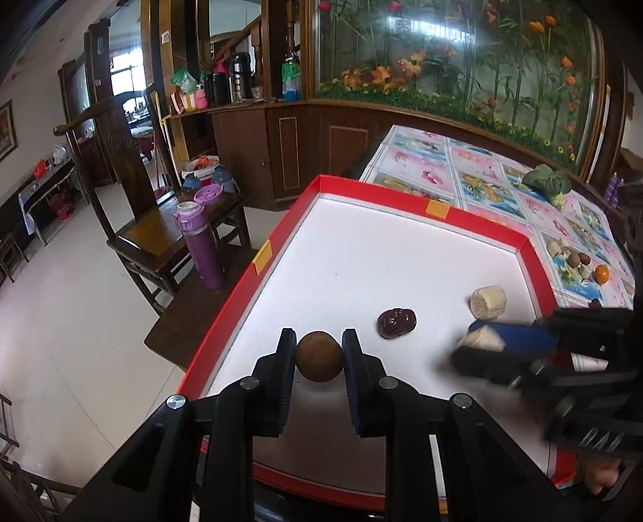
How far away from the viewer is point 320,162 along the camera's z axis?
1.452 meters

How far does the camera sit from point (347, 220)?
9.67 inches

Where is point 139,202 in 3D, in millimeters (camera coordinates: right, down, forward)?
(-695, -265, 747)

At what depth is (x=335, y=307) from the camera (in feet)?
0.564

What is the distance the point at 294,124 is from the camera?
4.143ft

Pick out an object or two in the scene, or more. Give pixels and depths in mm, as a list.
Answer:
- red-rimmed tray (354,188): 257 mm
- purple bottle (199,245): 456 mm
- flowered cloth (474,169): 431 mm
- wooden chair (160,237): 677 mm
- wrinkled dark red date (396,322): 147 mm
- round brown fruit (320,355): 107 mm

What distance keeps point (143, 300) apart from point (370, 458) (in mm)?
1368

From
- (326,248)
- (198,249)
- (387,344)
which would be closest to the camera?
(387,344)

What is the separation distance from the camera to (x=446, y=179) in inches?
14.59

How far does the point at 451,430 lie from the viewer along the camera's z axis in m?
0.058

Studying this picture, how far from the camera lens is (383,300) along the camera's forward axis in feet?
0.584

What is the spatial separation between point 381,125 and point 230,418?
141.8 centimetres

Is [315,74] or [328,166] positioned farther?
[328,166]

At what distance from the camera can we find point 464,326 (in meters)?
0.162

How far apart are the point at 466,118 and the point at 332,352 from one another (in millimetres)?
1479

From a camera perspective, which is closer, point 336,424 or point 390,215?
point 336,424

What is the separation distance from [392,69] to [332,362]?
1.440 m

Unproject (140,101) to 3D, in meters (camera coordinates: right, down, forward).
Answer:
(-2.707, -2.574, 2.330)
